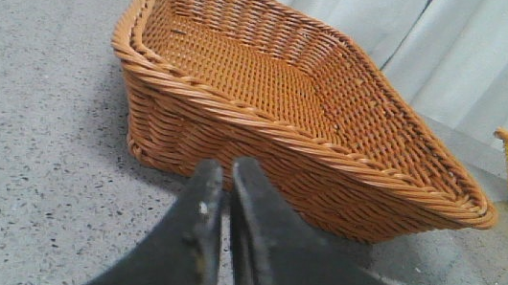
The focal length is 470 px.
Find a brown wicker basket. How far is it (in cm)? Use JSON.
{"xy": [292, 101], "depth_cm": 45.0}
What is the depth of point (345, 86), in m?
0.48
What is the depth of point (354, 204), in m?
0.27
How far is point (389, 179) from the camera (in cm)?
24.0
